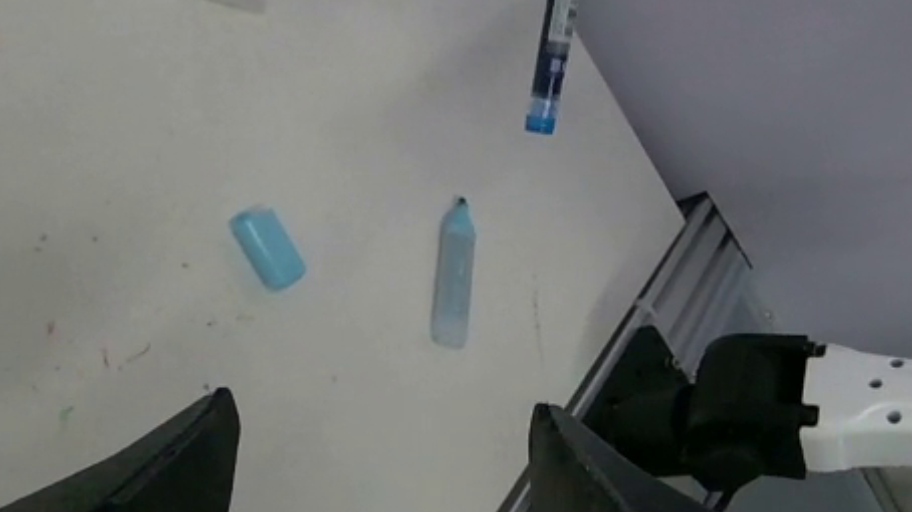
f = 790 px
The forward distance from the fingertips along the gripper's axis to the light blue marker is 272 millimeters.
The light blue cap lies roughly 278 millimeters from the fingertips.
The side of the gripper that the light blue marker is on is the right.
